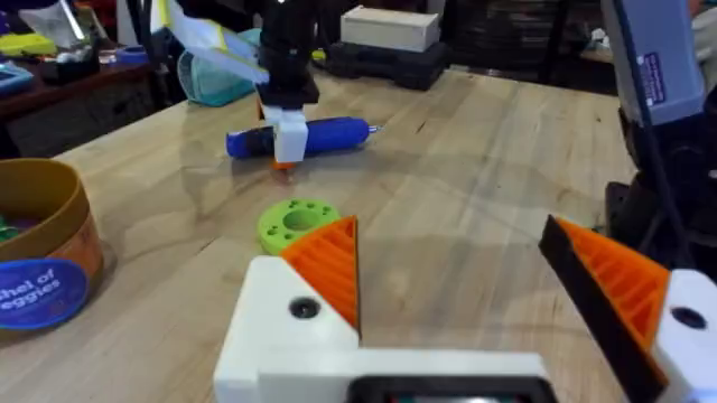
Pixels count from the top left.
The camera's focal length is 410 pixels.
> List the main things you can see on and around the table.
There is a green disc with holes, a blue cylindrical tool, an orange-brown tub with a blue label, a pale box on a black case, and robot grippers with orange pads.
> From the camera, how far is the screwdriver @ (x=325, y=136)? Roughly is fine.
Depth: 57 cm.
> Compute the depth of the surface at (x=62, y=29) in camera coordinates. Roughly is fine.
About 134 cm.
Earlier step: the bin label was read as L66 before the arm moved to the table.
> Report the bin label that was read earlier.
The bin label read earlier was L66.
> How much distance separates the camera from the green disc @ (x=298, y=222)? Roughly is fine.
45 cm from the camera.
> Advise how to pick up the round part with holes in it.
Grip it gently by its outer edges.
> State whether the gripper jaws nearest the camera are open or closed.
The gripper jaws nearest the camera are open.
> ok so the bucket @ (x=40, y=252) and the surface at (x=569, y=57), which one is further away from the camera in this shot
The surface at (x=569, y=57) is the more distant one.
